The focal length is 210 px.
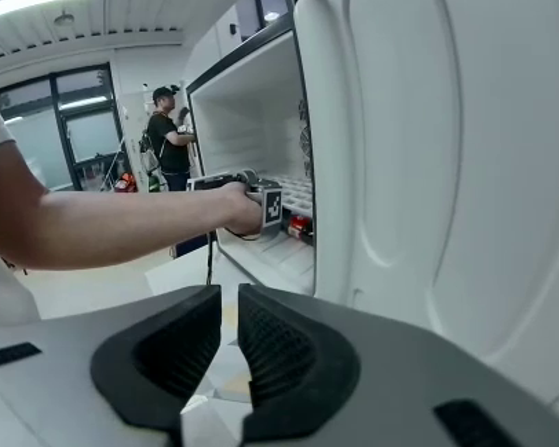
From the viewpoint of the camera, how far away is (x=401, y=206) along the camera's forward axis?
94 mm

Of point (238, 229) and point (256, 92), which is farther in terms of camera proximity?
point (256, 92)

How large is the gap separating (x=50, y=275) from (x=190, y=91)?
2693 mm

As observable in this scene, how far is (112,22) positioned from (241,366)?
139.13 inches

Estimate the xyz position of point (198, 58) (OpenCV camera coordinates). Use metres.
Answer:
(-1.209, -2.692, 2.555)

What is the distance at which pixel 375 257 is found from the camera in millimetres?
120

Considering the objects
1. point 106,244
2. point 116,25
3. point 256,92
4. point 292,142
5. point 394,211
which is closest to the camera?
point 394,211

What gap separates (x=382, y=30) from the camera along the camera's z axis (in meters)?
0.06

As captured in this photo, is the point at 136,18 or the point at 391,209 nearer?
the point at 391,209

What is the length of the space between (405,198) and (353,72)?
6.7 cm

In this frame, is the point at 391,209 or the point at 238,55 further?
the point at 238,55

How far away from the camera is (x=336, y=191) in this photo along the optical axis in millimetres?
131

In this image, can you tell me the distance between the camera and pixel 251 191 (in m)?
0.30

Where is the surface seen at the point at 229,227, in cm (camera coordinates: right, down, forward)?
(-6.5, 0.6, 27.0)

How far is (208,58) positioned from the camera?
104.53 inches

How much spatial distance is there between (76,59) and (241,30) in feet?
9.93

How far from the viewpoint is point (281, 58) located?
0.758ft

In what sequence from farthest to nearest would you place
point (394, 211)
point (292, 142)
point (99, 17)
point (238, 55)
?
point (99, 17) > point (292, 142) > point (238, 55) > point (394, 211)

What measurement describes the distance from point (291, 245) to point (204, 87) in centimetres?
41.4

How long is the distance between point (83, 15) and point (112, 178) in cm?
233.7

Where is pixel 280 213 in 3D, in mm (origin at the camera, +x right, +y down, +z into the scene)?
(1, -13, 300)

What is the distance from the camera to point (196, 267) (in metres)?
0.56

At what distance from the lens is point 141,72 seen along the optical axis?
2.09m
